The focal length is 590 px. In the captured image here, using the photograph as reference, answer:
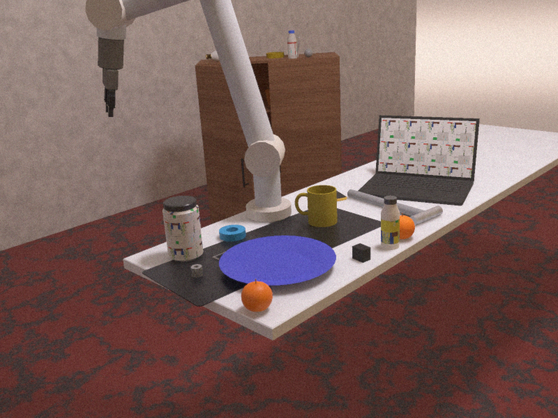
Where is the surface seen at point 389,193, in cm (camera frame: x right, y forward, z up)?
(33.2, 176.3, 4.7)

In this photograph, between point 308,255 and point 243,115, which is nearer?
point 308,255

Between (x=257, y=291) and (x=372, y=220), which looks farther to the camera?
(x=372, y=220)

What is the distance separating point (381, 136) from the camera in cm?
193.9

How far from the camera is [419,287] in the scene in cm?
272.4

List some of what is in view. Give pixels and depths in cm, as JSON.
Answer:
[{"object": "hammer", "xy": [407, 210], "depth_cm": 160.2}, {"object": "mug", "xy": [320, 205], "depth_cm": 154.4}, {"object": "plate", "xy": [277, 260], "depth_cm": 137.5}]

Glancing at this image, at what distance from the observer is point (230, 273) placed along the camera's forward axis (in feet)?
4.24

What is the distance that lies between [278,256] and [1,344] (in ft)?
5.37

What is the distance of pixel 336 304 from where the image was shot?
261.5 centimetres

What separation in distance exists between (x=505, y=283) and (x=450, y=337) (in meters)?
0.57

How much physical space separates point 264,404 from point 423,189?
90.3 centimetres

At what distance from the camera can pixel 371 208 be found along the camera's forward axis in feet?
5.52

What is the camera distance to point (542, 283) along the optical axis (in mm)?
2691

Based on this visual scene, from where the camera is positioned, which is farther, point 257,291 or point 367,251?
point 367,251

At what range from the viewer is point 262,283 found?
1.16m

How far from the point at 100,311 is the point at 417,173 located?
159.0cm

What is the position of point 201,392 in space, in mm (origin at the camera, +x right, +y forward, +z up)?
(-273, 2082, -651)

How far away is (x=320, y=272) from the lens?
127.4 cm
